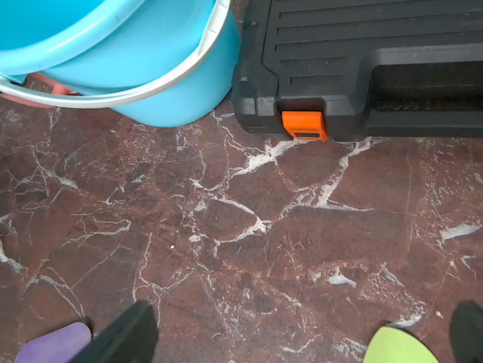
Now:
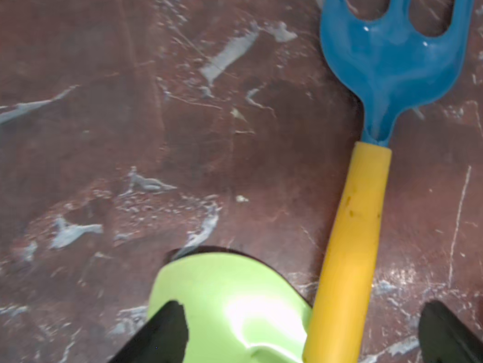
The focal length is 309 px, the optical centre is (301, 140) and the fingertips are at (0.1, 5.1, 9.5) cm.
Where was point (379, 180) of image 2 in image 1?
out of view
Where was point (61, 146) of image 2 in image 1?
[354, 233]
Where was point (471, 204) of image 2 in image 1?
out of view
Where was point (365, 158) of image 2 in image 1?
out of view
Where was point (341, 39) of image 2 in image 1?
out of view
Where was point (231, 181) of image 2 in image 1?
[436, 300]
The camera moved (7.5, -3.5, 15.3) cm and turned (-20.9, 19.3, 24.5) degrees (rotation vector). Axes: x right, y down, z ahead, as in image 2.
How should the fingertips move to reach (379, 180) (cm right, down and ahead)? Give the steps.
In image 1: out of view, so can't triangulate
Depth by eye ≈ 14.1 cm
Right of the camera = (x - centre x) · depth / focal length = (379 - 301) · 14.1 / 309 = 3.6 cm
Down from the camera = (y - centre y) · depth / focal length = (180 - 140) · 14.1 / 309 = 1.8 cm
Offset = (right, down, depth) - fingertips = (3.6, 1.8, 14.1) - (0.1, 5.1, 9.5) = (3.5, -3.3, 4.6) cm
Would the fingertips close on that exact spot? no
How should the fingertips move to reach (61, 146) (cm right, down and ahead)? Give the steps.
In image 1: (354, 233)
Lens distortion: small
With the camera's turn undone = (354, 233) rotated by (20.9, -19.3, -24.5) degrees = (260, 112)
Disparity in x = 260 - 61 = 199 px
Pixels from centre = 260 - 301 = -41 px
Depth = (focal length · move right - pixels from centre · move ahead) / disparity = (309 · 7.5 - (-41) · 15.3) / 199 = (2317.5 - (-627.3)) / 199 = 2944.8 / 199 = 14.8 cm
Right of the camera = (x - centre x) · depth / focal length = (61 - 301) · 14.8 / 309 = -11.5 cm
Down from the camera = (y - centre y) · depth / focal length = (146 - 140) · 14.8 / 309 = 0.3 cm
Offset = (right, down, depth) - fingertips = (-11.5, 0.3, 14.8) - (0.1, 5.1, 9.5) = (-11.6, -4.8, 5.3) cm
Would the fingertips close on that exact spot? no
